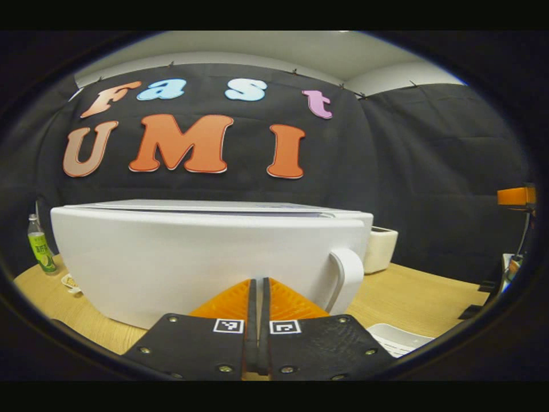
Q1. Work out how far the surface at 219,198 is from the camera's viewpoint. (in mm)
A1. About 698 mm.

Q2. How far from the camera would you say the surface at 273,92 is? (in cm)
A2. Approximately 80.2 cm.

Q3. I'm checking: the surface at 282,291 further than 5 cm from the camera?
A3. yes

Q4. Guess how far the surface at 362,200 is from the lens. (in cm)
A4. Its depth is about 95.6 cm.

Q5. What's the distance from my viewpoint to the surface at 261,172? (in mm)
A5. About 755 mm.

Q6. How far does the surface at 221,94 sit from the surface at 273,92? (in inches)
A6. That's roughly 11.0 in.

